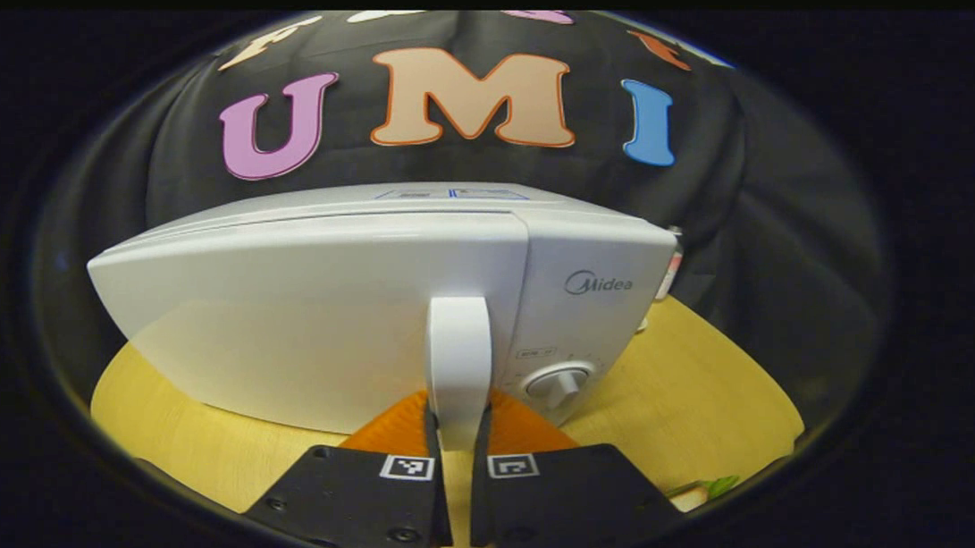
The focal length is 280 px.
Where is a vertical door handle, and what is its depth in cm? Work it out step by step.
Location: (458, 356)
Opposite edges: (427, 373), (491, 373)
Size in the image = 491 - 427 = 64 px
Actual size ≈ 2.3 cm
Depth = focal length · actual size / size in the image = 280 · 2.3 / 64 = 10.1 cm
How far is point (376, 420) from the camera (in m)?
0.10
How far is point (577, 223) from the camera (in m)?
0.10
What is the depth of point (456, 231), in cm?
9.7
